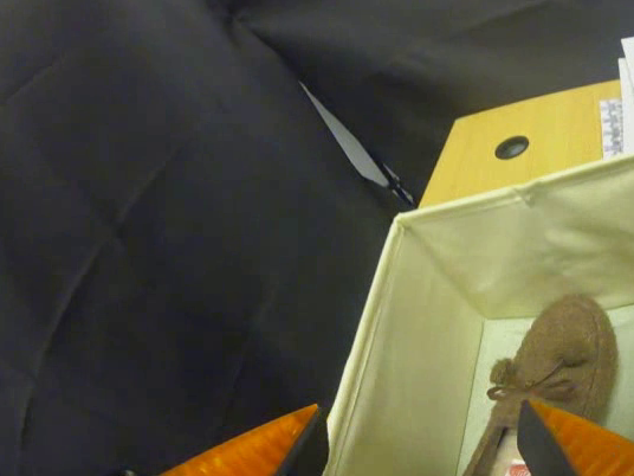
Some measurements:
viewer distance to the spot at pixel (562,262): 9.2in
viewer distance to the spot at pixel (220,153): 30.6in
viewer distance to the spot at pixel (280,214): 33.6in
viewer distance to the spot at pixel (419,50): 26.0in
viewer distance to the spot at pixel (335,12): 26.3in
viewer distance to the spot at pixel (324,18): 27.3in
